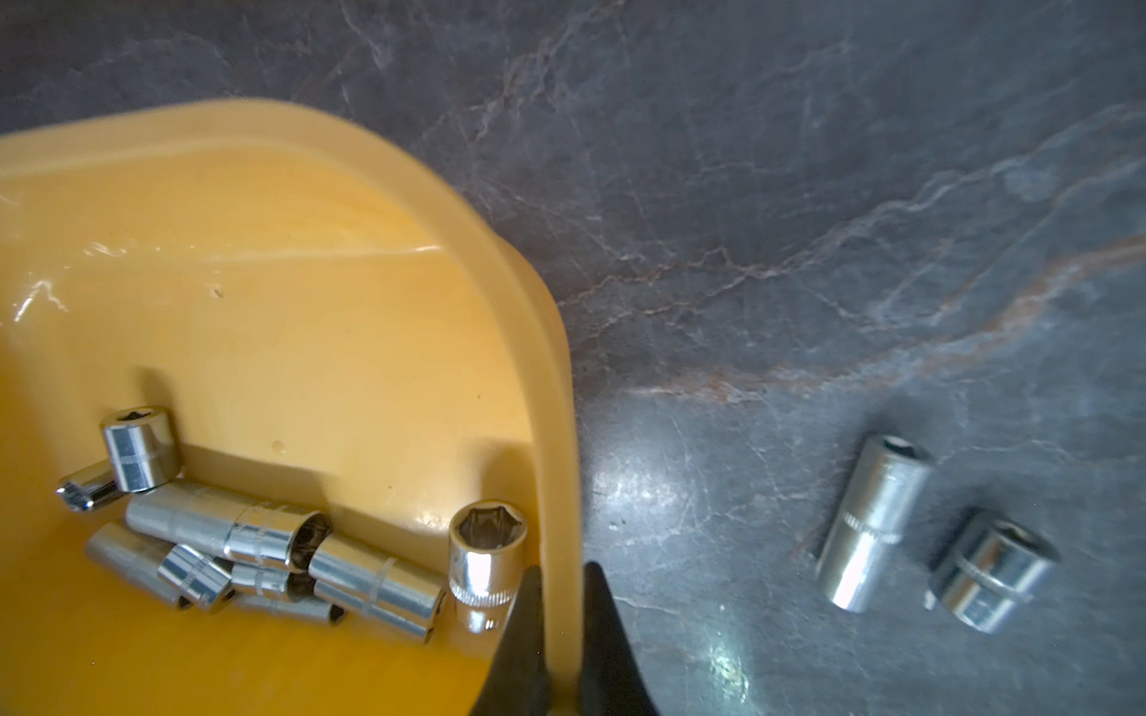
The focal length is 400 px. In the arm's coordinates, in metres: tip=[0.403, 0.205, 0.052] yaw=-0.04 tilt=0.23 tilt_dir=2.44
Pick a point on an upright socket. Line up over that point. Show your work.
Upright socket: at (487, 561)
Going straight down, the gripper lands at: (587, 474)
Error right in the image ≈ -0.025 m
Error up in the image ≈ -0.011 m
Image right, in the arm's axes = (cos(yaw), sin(yaw)) = (cos(-0.04), sin(-0.04)) = (0.999, -0.040)
Image up, in the arm's axes = (-sin(yaw), cos(yaw)) = (0.040, 0.999)
Move = error right * image right + error up * image up = -0.025 * (0.999, -0.040) + (-0.011) * (0.040, 0.999) = (-0.025, -0.010) m
New position = tip + move = (0.403, 0.205) + (-0.025, -0.010) = (0.378, 0.195) m
Distance to move = sqrt((-0.025)^2 + (-0.010)^2) = 0.027 m
Lined up to begin with (within 0.02 m)? 0.027 >= 0.02, so no
